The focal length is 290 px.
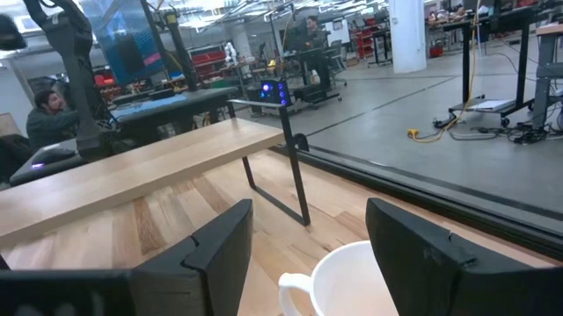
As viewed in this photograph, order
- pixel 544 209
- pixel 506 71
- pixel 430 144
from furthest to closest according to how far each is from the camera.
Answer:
pixel 506 71
pixel 430 144
pixel 544 209

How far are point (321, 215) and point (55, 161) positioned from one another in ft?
3.02

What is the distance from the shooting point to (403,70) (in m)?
5.17

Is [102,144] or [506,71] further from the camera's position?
[506,71]

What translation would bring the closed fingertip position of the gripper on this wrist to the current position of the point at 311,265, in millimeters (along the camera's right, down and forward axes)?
(25, 109, 232)

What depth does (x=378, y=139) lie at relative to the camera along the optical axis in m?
2.95

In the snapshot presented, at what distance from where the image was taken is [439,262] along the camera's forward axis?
0.06 m

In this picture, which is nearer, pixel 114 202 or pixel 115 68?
pixel 114 202

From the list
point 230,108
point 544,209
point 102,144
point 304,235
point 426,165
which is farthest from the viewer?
point 426,165

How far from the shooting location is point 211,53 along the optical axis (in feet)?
13.07

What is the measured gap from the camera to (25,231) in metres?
0.26

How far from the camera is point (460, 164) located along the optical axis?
86.09 inches

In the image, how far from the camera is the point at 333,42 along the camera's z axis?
4632mm

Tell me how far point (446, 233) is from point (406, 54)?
5.71 meters

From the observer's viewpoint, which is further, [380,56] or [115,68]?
[380,56]

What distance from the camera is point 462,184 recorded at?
193.9 cm

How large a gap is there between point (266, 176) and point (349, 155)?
2.24m

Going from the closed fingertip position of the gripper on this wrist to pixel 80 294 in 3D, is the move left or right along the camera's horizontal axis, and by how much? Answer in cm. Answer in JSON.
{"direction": "left", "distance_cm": 3.6}

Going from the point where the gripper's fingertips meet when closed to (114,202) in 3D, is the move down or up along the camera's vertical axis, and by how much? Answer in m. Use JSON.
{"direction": "down", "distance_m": 0.025}

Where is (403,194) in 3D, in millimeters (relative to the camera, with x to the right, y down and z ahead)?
(180, 52, 421)

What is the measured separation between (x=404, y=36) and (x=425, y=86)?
1.15 metres

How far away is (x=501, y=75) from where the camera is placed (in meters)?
3.51

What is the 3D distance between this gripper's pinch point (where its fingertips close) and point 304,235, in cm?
30.2

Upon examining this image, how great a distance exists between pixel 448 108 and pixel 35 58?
179.96 inches

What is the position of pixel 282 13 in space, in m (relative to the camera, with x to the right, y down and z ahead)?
(0.011, -2.125, 4.130)

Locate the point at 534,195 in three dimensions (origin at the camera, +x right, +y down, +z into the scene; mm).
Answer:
(1507, 216, 1683)

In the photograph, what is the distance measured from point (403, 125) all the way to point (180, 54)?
98.44 inches
